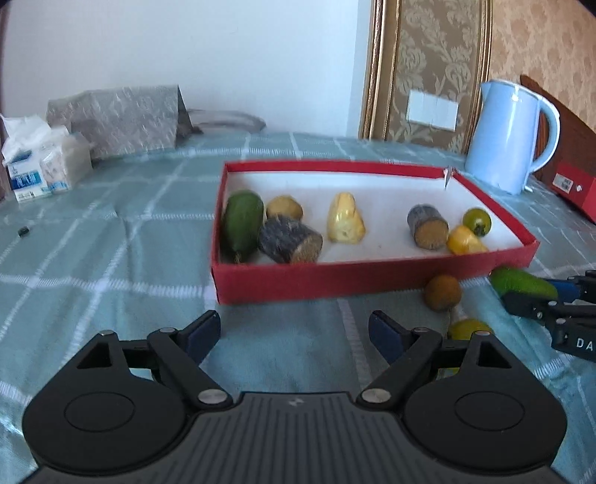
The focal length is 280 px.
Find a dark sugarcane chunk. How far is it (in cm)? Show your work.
Location: (284, 239)
Endpoints: (260, 231), (319, 253)
Size in pixels = √((319 − 260)² + (253 − 231)²) = 63 px
Real size ≈ 4.5 cm
Distance = focal length × real size ÷ size in pixels = 280 × 4.5 ÷ 63 = 20.0 cm
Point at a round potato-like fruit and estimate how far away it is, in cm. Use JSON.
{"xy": [443, 289], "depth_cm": 17.2}
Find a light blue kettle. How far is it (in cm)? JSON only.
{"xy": [499, 158], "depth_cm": 44.0}
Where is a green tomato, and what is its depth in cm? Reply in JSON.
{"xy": [476, 219], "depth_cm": 25.3}
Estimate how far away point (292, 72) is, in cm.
65.1
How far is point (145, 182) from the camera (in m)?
0.332
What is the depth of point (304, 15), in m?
0.557
